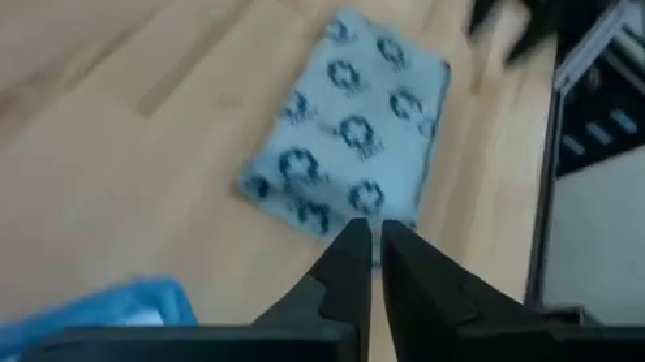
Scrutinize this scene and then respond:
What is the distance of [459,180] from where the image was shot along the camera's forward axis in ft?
1.314

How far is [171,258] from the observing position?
0.260 meters

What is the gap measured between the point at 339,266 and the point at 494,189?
38.0 centimetres

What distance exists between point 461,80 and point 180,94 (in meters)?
0.296

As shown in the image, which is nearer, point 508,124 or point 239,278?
point 239,278

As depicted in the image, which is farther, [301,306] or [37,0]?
[37,0]

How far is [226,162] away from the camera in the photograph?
11.76 inches

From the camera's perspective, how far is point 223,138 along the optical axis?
304 millimetres

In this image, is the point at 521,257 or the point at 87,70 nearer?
the point at 87,70

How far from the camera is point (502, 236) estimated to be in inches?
15.69

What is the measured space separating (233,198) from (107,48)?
0.430ft

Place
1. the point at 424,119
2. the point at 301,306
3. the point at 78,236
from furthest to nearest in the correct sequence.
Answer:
the point at 424,119, the point at 78,236, the point at 301,306

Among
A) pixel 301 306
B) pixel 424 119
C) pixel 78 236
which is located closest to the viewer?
pixel 301 306

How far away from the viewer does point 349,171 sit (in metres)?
0.291

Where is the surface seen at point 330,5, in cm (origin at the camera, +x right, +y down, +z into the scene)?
(0.8, -17.3, 41.0)

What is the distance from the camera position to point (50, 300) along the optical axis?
0.733 feet

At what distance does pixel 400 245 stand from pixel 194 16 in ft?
0.988

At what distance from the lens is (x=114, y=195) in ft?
0.836

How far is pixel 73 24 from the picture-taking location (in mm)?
277

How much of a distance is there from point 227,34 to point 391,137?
6.11 inches

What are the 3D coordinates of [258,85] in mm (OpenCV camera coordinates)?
(-51, -76, 336)

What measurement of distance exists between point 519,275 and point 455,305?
37.0 centimetres

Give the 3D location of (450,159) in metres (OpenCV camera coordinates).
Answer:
(0.125, -0.021, 0.406)
